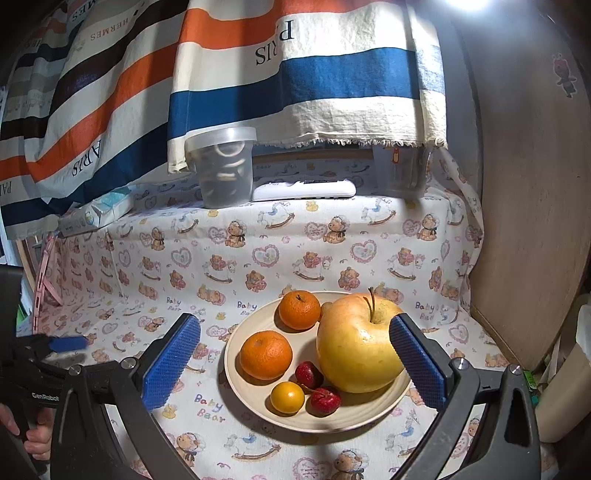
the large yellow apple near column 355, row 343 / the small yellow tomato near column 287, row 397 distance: 7.2 cm
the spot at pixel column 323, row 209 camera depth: 28.1 cm
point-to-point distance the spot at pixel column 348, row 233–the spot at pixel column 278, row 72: 24.4 cm
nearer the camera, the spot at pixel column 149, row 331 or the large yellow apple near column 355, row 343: the large yellow apple near column 355, row 343
